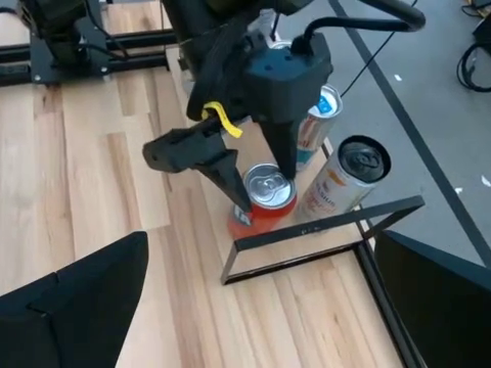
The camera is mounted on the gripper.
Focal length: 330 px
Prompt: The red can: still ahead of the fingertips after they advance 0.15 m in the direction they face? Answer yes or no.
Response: yes

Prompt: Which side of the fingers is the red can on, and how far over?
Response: right 0.026 m

